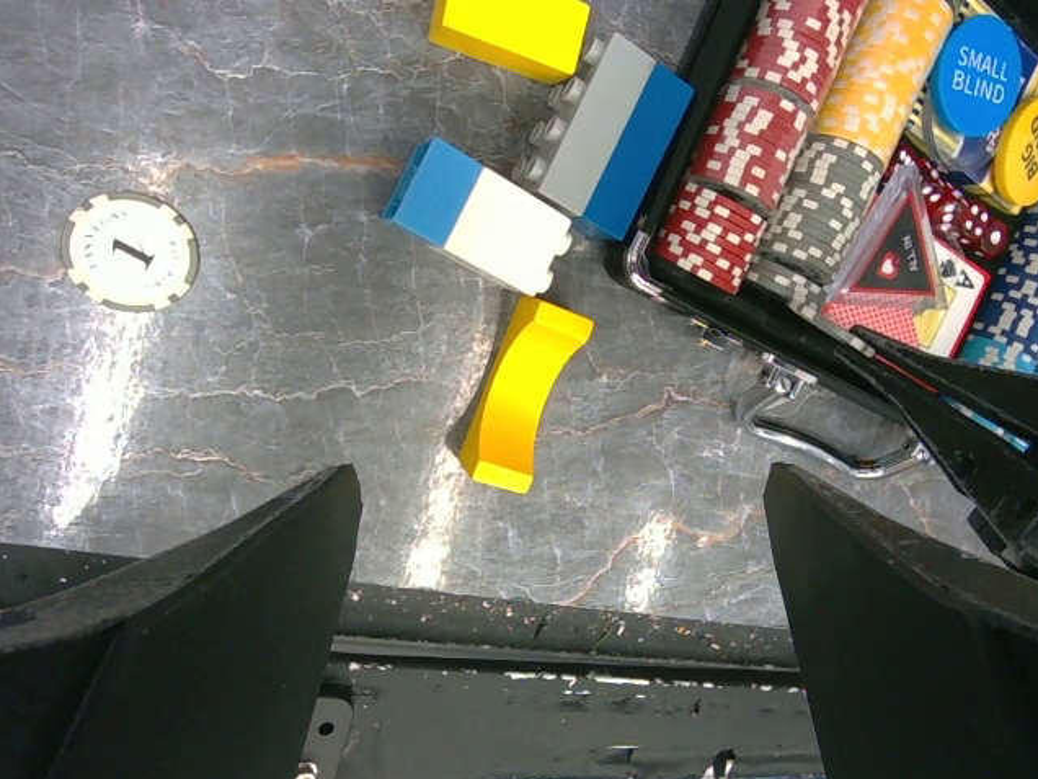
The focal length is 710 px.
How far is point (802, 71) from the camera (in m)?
0.26
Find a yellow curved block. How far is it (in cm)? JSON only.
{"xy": [547, 330], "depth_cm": 27.7}
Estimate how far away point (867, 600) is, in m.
0.10
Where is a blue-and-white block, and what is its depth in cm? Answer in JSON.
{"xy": [456, 203], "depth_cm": 24.3}
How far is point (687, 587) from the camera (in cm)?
36.3
